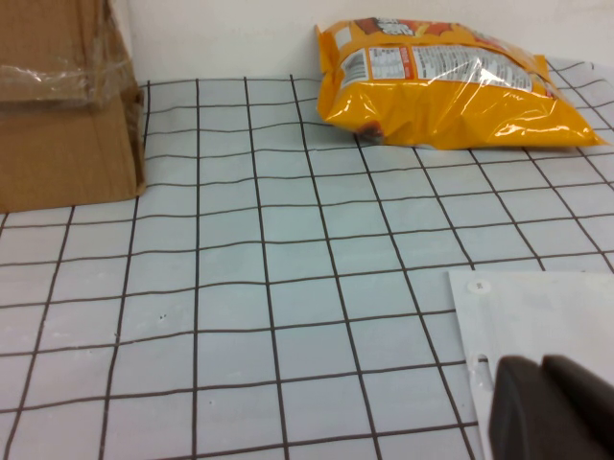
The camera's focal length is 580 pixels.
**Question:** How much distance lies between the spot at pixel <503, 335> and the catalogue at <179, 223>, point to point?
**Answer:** This photo doesn't show any catalogue.

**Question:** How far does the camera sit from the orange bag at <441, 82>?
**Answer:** Approx. 19.9 inches.

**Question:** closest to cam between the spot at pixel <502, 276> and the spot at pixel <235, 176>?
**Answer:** The spot at pixel <502, 276>.

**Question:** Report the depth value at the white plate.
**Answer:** Approx. 15.8 inches.

